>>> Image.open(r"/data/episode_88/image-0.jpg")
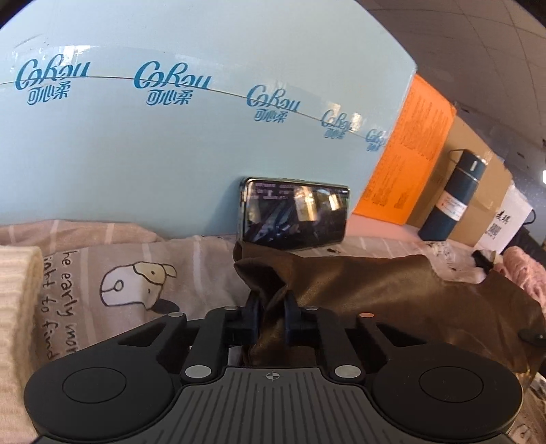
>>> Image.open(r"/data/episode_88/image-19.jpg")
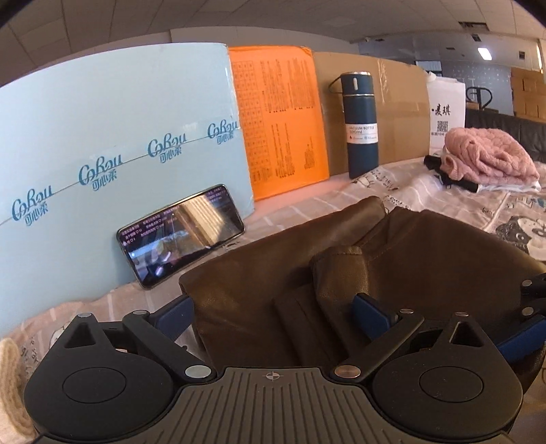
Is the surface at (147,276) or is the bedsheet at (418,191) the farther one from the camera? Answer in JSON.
{"value": "bedsheet at (418,191)"}

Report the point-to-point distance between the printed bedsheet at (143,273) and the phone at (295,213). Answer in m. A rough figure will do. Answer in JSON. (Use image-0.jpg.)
{"value_m": 0.16}

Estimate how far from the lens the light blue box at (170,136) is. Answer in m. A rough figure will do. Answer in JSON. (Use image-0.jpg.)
{"value_m": 0.16}

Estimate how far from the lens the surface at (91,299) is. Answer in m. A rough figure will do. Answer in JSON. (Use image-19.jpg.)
{"value_m": 0.22}

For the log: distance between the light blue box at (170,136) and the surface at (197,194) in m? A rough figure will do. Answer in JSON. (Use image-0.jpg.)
{"value_m": 0.06}

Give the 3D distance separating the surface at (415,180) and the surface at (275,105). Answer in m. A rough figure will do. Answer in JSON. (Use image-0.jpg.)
{"value_m": 0.36}

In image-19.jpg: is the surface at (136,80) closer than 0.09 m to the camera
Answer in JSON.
{"value": false}

